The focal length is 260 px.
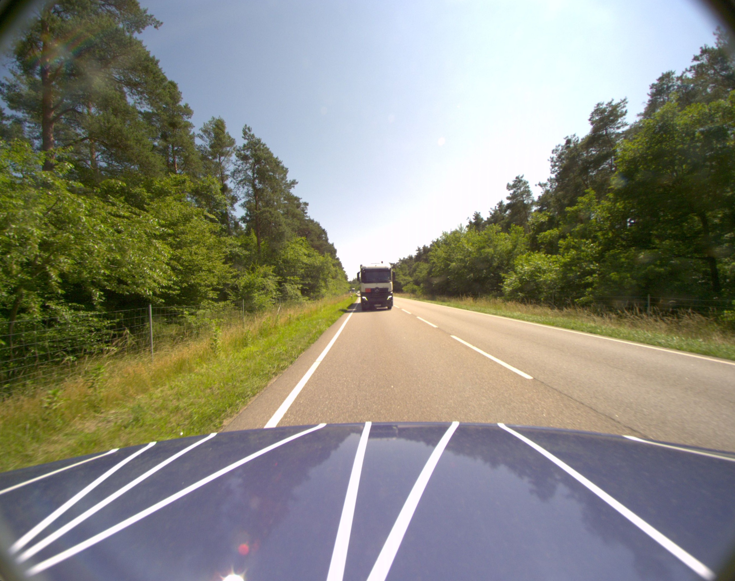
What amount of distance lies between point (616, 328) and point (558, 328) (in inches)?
87.7

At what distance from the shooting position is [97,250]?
592 centimetres

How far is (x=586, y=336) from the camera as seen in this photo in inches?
322

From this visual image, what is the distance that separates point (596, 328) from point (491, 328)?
12.7 feet

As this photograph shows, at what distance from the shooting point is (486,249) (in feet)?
109

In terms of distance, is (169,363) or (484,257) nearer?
(169,363)

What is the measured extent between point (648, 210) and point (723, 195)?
2.93 m

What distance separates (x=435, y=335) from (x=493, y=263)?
1030 inches

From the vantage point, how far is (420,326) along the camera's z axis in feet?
37.6

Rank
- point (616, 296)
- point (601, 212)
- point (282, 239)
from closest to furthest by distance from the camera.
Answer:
point (616, 296), point (601, 212), point (282, 239)

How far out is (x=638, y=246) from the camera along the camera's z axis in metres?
15.0

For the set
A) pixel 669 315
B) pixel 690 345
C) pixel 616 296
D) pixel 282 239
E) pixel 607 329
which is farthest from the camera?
pixel 282 239

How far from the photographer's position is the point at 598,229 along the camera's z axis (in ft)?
53.5

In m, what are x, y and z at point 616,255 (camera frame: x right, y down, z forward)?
(17.62, -2.71, 18.34)

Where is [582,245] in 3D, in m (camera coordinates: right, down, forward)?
(13.27, -2.95, 16.01)

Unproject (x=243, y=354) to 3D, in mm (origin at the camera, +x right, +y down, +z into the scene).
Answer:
(-3425, 1670, 7048)

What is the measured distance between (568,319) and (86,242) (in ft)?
55.7

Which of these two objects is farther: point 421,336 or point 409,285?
point 409,285

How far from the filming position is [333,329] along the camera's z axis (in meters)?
11.3

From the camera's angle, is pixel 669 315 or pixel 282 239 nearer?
pixel 669 315

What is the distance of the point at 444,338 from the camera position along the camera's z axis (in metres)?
8.68

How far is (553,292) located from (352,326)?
15207 millimetres

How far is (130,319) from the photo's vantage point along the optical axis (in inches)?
429
